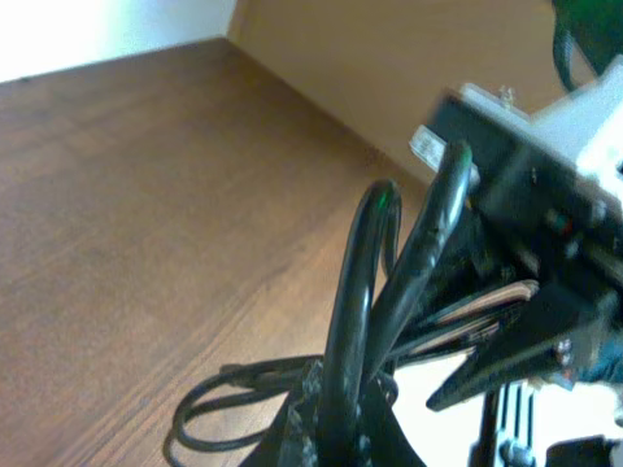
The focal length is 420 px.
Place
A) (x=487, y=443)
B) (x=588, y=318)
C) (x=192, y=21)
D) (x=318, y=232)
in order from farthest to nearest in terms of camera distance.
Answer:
(x=192, y=21), (x=318, y=232), (x=487, y=443), (x=588, y=318)

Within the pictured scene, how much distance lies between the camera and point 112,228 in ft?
1.559

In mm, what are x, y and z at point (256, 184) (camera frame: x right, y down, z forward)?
(-79, -71, 626)

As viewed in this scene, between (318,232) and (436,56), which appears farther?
(436,56)

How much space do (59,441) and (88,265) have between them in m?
0.167

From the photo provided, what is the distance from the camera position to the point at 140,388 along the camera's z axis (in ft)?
1.247

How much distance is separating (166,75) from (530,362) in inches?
27.76

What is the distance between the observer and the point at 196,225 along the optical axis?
20.84 inches

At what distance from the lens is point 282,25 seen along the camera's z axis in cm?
84.5

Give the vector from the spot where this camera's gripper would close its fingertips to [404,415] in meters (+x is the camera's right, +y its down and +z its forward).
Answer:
(0.100, 0.174, 0.377)

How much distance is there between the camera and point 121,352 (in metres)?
0.394

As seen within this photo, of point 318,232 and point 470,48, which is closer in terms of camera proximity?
point 318,232

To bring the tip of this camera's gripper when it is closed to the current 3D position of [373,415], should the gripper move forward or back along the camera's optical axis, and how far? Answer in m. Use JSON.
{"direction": "back", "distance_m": 0.027}

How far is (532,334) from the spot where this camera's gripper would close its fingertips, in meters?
0.093

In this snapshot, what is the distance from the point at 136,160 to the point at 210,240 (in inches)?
5.86

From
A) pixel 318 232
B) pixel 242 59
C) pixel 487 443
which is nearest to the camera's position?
pixel 487 443

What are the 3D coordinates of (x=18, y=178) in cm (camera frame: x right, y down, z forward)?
(-30.8, -5.8, 46.8)

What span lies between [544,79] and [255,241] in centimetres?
54.7

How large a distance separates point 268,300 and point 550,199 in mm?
409

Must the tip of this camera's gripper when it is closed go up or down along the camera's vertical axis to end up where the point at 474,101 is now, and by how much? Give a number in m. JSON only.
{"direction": "up", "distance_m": 0.075}

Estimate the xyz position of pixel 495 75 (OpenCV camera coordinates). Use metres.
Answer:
(0.319, -0.274, 0.706)

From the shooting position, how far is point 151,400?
37.7 cm

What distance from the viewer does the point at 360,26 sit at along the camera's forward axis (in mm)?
774

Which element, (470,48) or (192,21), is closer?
(470,48)

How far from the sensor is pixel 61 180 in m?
0.489

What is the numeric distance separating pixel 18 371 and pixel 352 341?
0.374m

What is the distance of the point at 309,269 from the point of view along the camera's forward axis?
0.560 m
